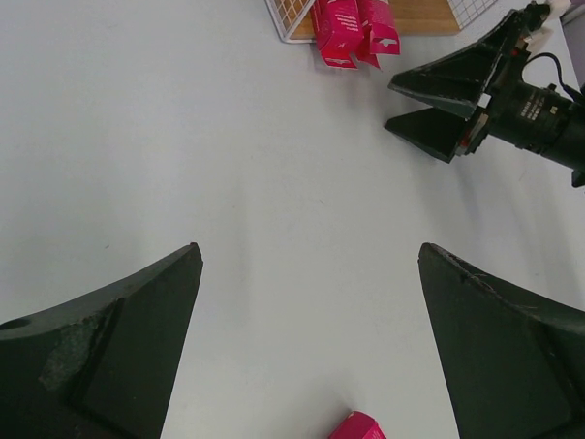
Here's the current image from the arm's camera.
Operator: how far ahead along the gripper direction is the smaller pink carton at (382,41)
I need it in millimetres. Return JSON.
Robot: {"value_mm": 306}
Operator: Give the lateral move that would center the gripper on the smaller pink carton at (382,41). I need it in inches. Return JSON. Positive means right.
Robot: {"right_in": 3.0}
